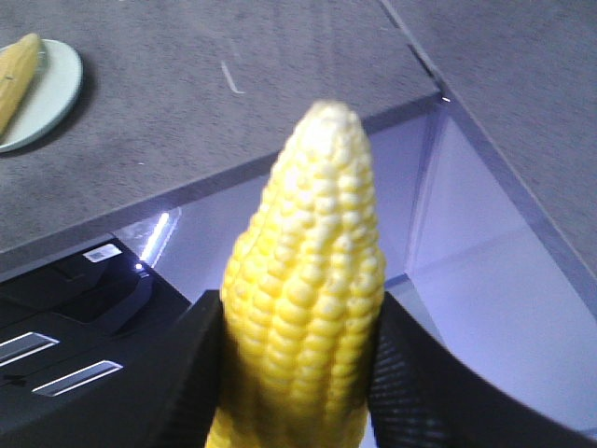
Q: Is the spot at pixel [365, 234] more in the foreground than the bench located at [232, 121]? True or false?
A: true
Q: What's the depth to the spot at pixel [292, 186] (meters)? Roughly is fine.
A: approx. 0.10 meters
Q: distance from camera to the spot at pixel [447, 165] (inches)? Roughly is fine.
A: approx. 22 inches
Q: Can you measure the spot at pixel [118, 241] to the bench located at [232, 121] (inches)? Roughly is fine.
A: approx. 8 inches
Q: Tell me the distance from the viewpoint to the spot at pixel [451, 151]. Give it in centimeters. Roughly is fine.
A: approx. 54 centimeters
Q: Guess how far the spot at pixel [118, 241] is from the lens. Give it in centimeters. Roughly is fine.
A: approx. 53 centimeters
